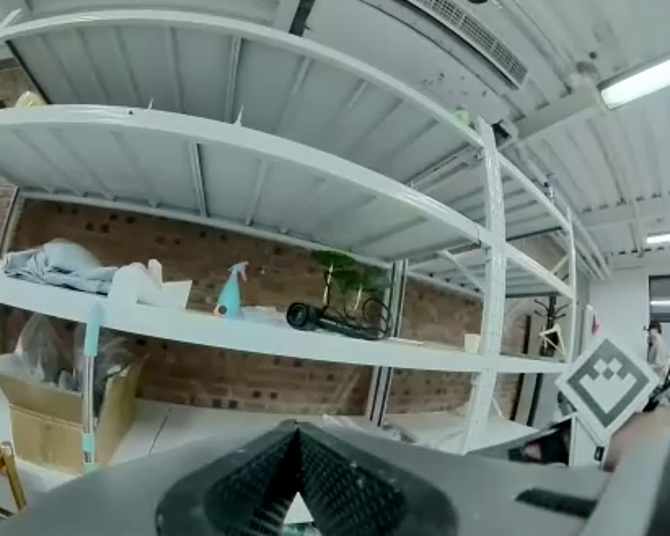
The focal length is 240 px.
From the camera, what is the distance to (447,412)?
1.410 m

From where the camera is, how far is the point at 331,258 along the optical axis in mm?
892

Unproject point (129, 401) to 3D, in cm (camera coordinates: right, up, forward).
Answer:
(-60.6, -39.1, 51.3)

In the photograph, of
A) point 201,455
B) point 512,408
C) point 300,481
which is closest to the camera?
point 201,455

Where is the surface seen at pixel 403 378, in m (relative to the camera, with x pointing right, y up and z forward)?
(0.430, -0.658, 1.399)

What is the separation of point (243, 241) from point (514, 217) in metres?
1.588

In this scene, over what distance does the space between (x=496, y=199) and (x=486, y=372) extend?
0.630m

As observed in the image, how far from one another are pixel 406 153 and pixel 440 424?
1.407m

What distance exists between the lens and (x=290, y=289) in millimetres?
1176

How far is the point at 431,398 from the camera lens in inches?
58.36

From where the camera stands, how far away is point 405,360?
0.588 m

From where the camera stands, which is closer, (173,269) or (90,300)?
(90,300)

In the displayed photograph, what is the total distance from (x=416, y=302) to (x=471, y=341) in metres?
0.567

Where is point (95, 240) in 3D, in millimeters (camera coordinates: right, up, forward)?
(-1058, 164, 807)

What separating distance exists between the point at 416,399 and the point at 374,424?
0.483m

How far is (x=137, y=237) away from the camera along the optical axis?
898 mm

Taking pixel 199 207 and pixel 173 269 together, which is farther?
pixel 173 269

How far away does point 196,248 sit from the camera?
39.68 inches

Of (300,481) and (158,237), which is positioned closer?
(300,481)

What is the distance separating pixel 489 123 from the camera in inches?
61.44

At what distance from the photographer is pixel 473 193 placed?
51.69 inches

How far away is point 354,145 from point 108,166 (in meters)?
0.993

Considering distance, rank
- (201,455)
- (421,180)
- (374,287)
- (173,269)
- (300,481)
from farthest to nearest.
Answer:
(421,180)
(173,269)
(374,287)
(300,481)
(201,455)
